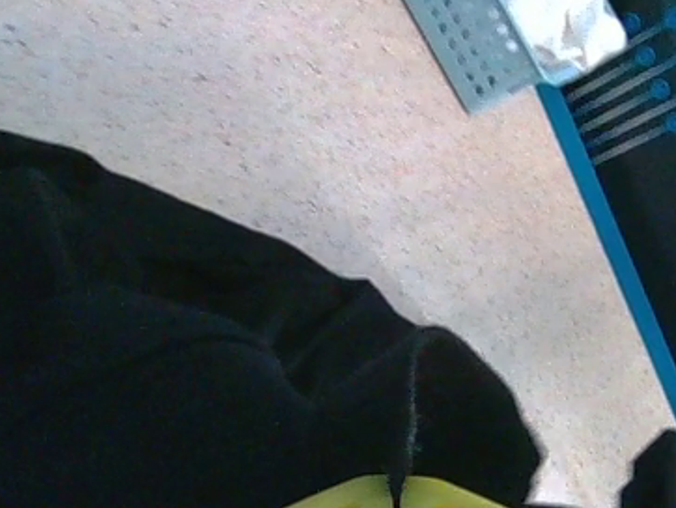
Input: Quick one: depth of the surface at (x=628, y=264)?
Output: 73 cm
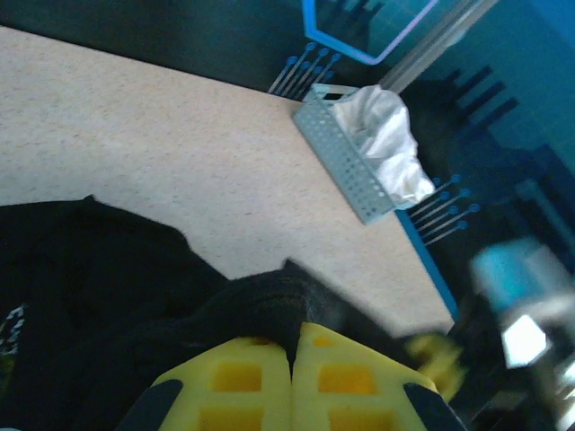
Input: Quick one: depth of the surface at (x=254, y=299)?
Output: 9 cm
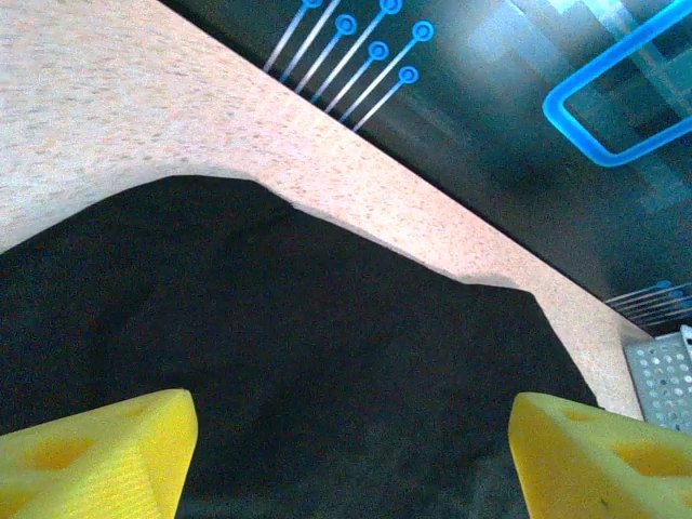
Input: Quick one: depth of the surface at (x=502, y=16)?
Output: 34 cm
